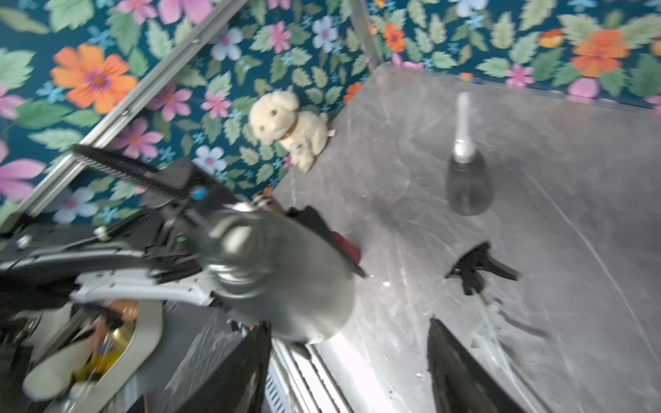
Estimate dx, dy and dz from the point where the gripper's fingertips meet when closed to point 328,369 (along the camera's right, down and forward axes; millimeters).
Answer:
(-25, 252, 354)

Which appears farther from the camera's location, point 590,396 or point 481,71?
point 481,71

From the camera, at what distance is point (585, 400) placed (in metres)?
0.296

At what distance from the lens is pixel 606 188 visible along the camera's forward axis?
0.381 meters

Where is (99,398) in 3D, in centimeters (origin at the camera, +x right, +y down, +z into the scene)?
(-66.9, 50.7, 64.3)

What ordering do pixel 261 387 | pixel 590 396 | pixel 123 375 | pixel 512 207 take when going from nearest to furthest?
pixel 261 387 → pixel 590 396 → pixel 512 207 → pixel 123 375

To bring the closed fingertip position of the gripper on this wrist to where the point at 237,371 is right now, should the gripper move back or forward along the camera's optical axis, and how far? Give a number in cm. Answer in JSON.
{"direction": "back", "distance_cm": 2.0}

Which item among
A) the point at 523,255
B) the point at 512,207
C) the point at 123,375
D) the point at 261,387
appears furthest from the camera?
the point at 123,375

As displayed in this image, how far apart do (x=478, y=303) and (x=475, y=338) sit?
0.050 meters

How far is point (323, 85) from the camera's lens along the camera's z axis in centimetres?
78.4

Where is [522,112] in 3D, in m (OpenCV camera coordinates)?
(0.393, -0.181, 0.505)

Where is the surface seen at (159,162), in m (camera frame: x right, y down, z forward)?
(-0.475, -0.095, 0.604)

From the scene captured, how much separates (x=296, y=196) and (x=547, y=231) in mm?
576

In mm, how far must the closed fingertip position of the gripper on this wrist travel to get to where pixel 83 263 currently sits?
389

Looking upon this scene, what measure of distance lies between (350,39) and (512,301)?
0.800 meters

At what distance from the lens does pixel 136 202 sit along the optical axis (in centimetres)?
61.1

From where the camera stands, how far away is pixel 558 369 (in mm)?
318

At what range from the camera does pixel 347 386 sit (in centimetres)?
42.1

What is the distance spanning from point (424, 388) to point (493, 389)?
0.401m

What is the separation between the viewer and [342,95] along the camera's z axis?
84.9 cm

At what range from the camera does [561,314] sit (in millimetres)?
340

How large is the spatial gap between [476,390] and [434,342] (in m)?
0.022

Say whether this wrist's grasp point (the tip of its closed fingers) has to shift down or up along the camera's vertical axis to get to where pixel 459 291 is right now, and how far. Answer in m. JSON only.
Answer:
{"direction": "down", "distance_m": 0.097}

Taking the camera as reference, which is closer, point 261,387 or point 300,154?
point 261,387

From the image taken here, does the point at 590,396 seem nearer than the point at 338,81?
Yes

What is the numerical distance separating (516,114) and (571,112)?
0.089 m

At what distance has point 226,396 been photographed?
6.9 cm
